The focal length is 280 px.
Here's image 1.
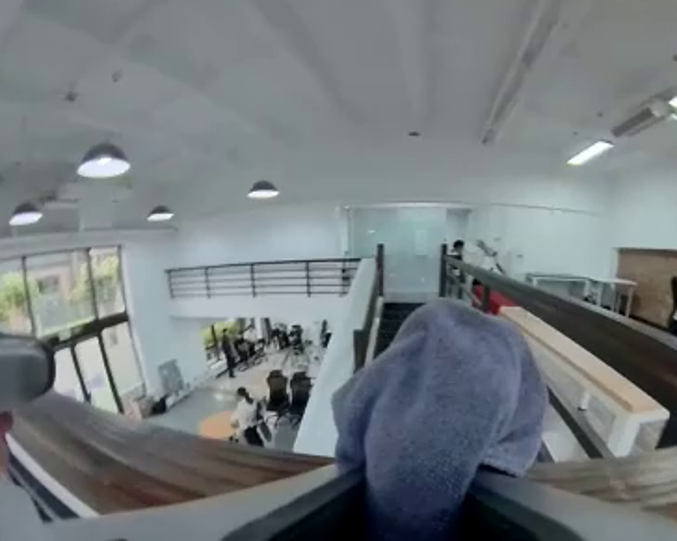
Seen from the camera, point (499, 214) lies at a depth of 5.21 metres.
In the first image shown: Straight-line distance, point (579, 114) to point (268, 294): 7.26 metres.
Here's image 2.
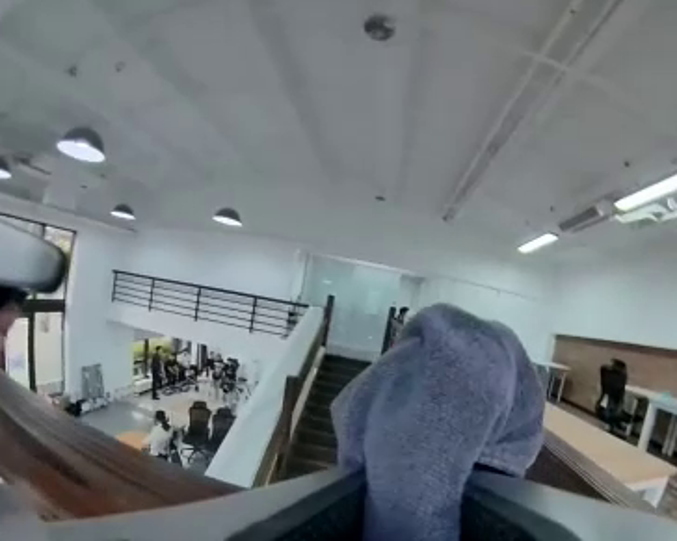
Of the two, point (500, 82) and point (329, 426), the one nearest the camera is point (500, 82).
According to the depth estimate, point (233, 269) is 6.90 metres from the camera.
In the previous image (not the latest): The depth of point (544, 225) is 4.84 metres.
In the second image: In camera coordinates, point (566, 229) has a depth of 3.14 metres.
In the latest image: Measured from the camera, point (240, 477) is 2.61 metres away.
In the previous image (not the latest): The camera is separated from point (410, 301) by 5.99 metres.
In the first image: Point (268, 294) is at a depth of 7.10 metres.
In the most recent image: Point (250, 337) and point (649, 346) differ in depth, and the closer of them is point (649, 346).
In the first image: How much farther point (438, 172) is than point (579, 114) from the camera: 2.42 metres.
